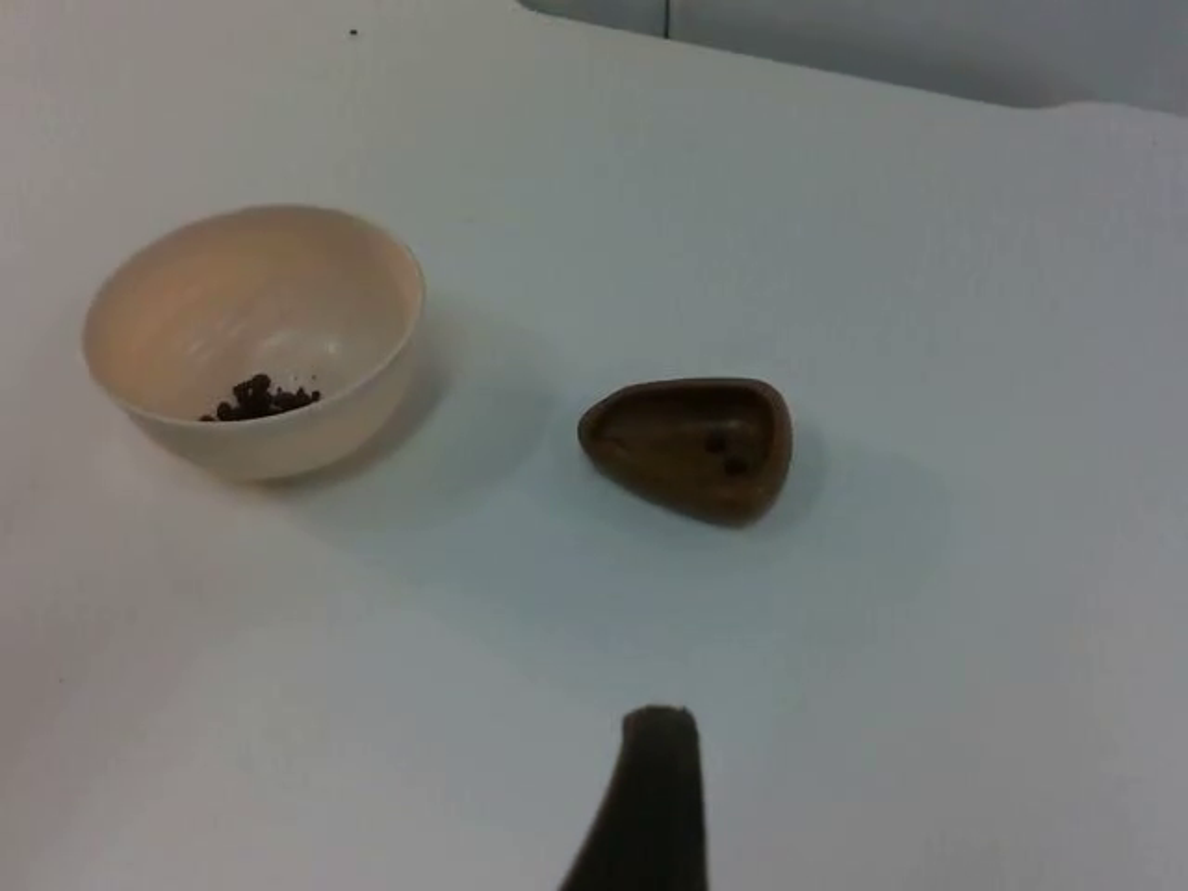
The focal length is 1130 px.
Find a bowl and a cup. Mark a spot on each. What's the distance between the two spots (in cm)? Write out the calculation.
Bowl: pixel (262, 299), depth ≈ 55.4 cm
Cup: pixel (650, 433), depth ≈ 51.6 cm
Gap across the image ≈ 19.9 cm
Depth gap = 55.4 - 51.6 = 3.8 cm
Straight-line distance = √(gap across the image² + depth gap²) = √(19.9² + 3.8²) = 20.3 cm
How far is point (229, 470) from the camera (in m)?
0.48
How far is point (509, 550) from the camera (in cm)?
48.4
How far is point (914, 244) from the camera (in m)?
0.61
